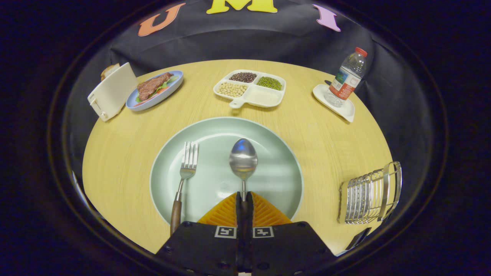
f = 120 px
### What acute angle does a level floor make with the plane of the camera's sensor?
31°

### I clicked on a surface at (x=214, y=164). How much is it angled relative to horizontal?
2°

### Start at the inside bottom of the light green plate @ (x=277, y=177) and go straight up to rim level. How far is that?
23 millimetres

